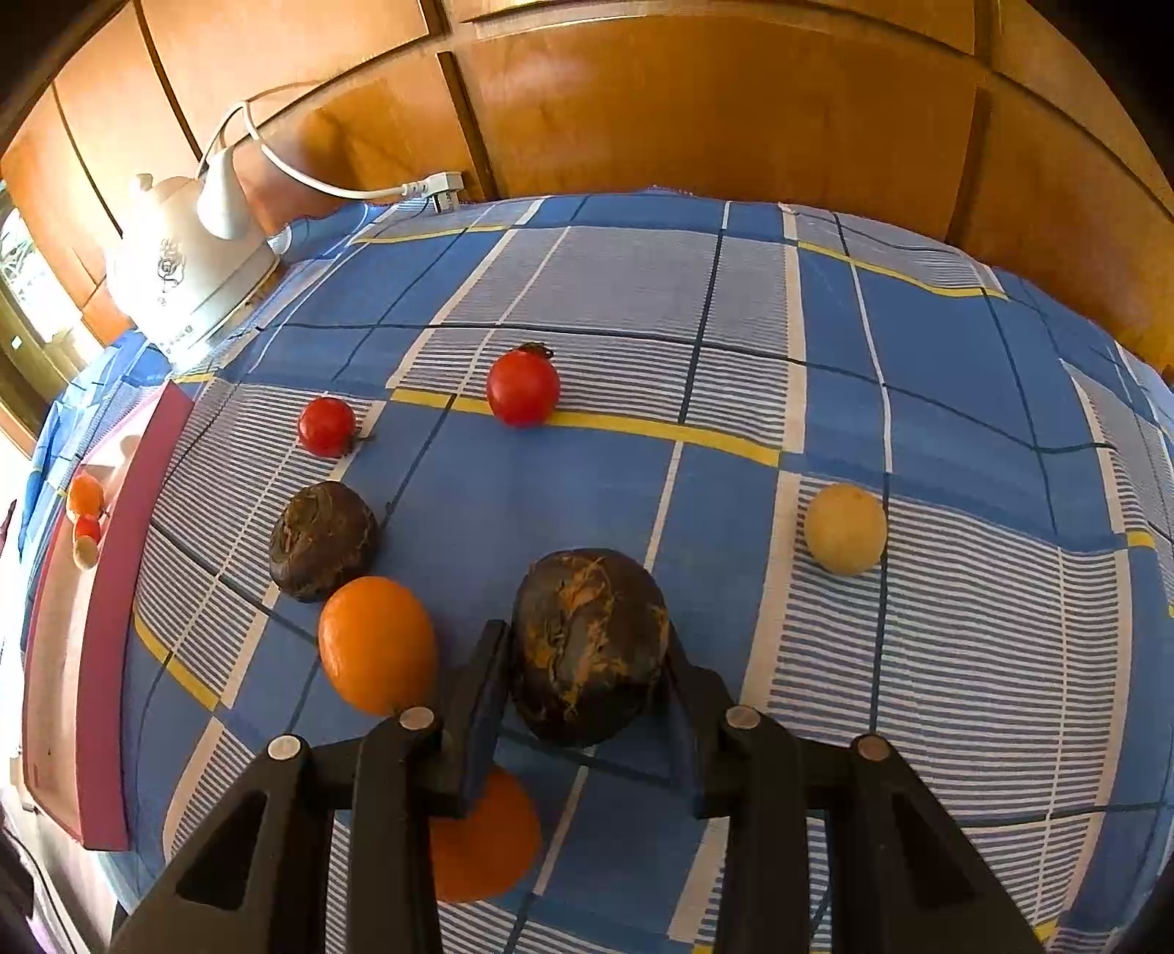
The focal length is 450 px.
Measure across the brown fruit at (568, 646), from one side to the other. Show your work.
True size ≈ 3.5 cm
Edges: (512, 646), (667, 648)
Apparent size = √((667 − 512)² + (648 − 646)²) = 155 px
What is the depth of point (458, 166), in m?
0.30
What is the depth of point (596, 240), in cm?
23.0
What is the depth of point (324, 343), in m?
0.22
